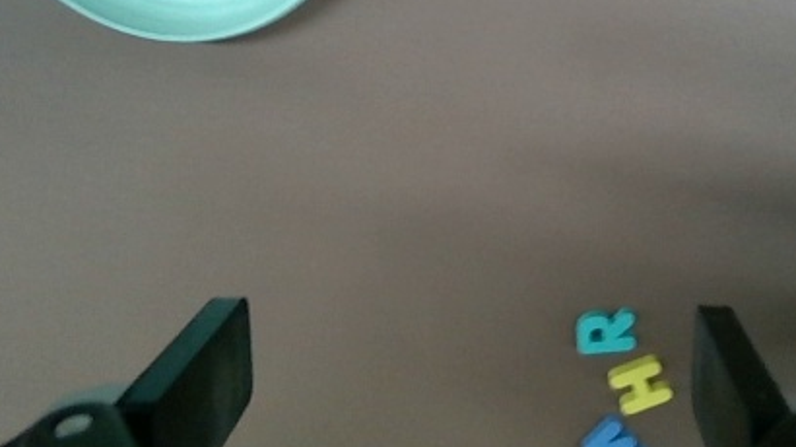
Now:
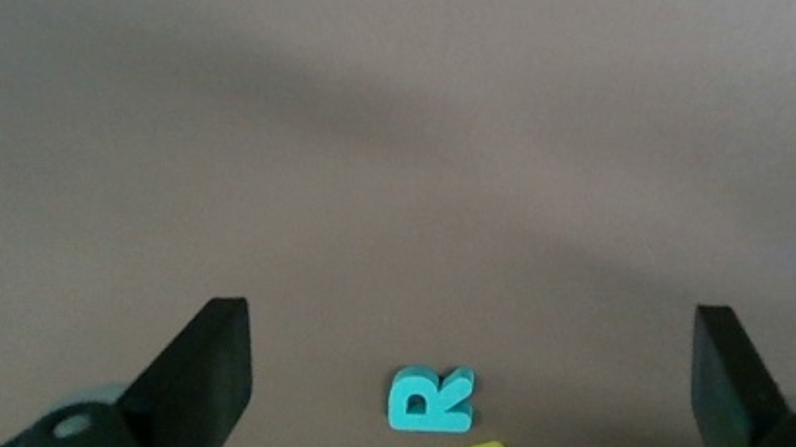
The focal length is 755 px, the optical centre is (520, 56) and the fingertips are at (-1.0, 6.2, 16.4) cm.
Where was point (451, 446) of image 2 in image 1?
[622, 360]
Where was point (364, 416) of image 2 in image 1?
[560, 347]
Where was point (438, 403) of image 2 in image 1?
[611, 332]
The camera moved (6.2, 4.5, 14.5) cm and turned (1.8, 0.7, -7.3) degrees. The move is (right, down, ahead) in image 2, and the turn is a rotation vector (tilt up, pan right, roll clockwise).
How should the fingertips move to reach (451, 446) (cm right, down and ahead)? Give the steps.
Match in image 1: (622, 360)
Lens distortion: small
With the camera's turn undone = (622, 360) rotated by (-1.8, -0.7, 7.3) degrees = (573, 398)
Disparity in x = 573 - 451 = 122 px
Pixels from centre = 573 - 520 = 53 px
Depth = (focal length × move right - pixels from centre × move ahead) / disparity = (755 × 6.2 - 53 × 14.5) / 122 = (4681 - 768.5) / 122 = 3912.5 / 122 = 32.1 cm
Right of the camera = (x - centre x) × depth / focal length = (451 - 520) × 32.1 / 755 = -2.9 cm
Down from the camera = (y - centre y) × depth / focal length = (446 - 56) × 32.1 / 755 = 16.6 cm
From the fingertips = (right, down, depth) - fingertips = (-2.9, 16.6, 32.1) - (-1.0, 6.2, 16.4) = (-1.9, 10.4, 15.7) cm
Is that point where the fingertips would close? no
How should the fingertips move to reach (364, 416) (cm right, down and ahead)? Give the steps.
Match in image 1: (560, 347)
Lens distortion: small
With the camera's turn undone = (560, 347) rotated by (-1.8, -0.7, 7.3) degrees = (512, 377)
Disparity in x = 512 - 364 = 148 px
Pixels from centre = 512 - 520 = -8 px
Depth = (focal length × move right - pixels from centre × move ahead) / disparity = (755 × 6.2 - (-8) × 14.5) / 148 = (4681 - (-116)) / 148 = 4797 / 148 = 32.4 cm
Right of the camera ≈ -6.8 cm
Down from the camera ≈ 15.6 cm
From the fingertips = (right, down, depth) - fingertips = (-6.8, 15.6, 32.4) - (-1.0, 6.2, 16.4) = (-5.8, 9.4, 16.0) cm
Is that point where the fingertips would close? no
